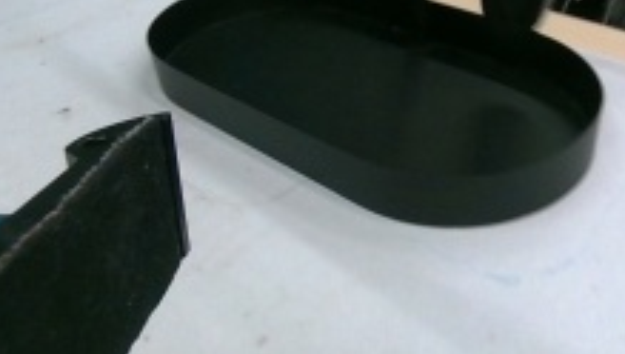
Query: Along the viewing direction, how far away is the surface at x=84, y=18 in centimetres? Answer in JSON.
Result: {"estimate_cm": 50.9}
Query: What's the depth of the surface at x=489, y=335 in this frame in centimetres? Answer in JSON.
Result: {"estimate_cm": 23.3}
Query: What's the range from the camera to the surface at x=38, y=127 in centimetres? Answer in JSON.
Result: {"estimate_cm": 38.3}
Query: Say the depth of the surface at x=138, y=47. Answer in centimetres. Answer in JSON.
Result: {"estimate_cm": 45.6}
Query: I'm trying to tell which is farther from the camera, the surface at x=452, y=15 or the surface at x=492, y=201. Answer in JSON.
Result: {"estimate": "surface at x=452, y=15"}
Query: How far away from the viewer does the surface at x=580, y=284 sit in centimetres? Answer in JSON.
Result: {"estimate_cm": 24.4}
